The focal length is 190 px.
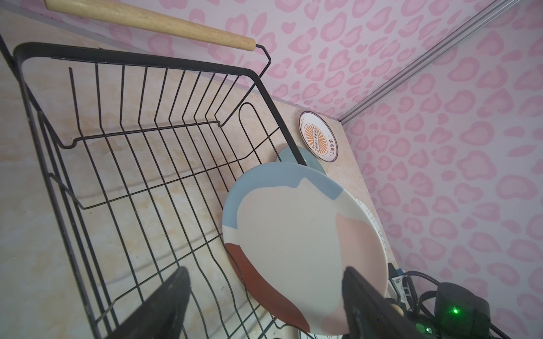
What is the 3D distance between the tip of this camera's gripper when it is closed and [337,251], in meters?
0.190

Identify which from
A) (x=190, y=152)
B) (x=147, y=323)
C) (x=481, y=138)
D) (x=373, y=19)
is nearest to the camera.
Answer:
(x=147, y=323)

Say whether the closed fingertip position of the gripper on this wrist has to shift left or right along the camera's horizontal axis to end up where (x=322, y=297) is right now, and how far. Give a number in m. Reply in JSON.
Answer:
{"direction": "right", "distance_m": 0.076}

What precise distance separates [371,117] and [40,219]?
101.1cm

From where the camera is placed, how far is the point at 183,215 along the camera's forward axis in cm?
33.8

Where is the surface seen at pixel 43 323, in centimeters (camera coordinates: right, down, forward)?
(-24.8, 16.2, 21.2)

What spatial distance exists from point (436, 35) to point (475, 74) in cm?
16.7

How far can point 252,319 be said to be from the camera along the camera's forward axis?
1.110 ft

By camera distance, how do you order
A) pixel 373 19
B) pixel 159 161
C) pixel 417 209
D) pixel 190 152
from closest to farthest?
pixel 159 161 → pixel 190 152 → pixel 373 19 → pixel 417 209

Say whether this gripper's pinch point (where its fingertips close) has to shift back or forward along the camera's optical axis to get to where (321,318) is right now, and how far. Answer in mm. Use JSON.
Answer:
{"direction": "forward", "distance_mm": 144}

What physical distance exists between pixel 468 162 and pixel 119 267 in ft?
3.075

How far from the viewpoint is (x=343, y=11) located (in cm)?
48.5

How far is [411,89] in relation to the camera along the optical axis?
729 millimetres

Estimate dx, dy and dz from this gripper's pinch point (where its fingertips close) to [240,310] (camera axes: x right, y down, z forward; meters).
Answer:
(-0.040, 0.181, 0.240)

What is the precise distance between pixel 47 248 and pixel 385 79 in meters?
1.013

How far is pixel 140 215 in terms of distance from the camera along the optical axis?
11.82 inches

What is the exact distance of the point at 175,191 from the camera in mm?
345

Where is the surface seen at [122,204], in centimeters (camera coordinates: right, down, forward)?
(-21.8, 5.1, 29.2)

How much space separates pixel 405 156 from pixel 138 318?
0.906m

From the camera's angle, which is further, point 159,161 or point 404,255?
point 404,255

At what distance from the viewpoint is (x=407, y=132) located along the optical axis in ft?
2.425

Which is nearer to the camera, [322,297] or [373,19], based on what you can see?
[322,297]

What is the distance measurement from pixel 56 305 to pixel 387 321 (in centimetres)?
34.3

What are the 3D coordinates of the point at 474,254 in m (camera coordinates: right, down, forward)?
(0.659, 0.248, 0.592)

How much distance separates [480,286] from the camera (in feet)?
1.900

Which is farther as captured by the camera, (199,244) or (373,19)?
(373,19)

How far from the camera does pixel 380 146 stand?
81.2 centimetres
